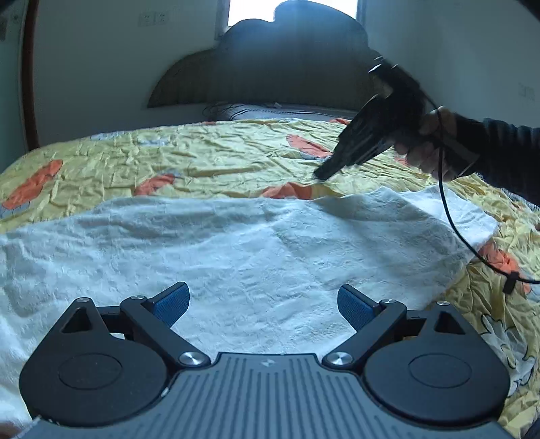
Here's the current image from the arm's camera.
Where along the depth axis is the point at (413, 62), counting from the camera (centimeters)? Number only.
166.2
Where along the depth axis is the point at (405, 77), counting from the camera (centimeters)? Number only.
21.4
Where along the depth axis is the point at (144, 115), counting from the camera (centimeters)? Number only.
115.5
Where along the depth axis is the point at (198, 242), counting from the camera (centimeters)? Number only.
22.5
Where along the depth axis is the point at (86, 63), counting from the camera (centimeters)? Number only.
84.7
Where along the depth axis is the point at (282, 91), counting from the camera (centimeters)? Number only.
138.8
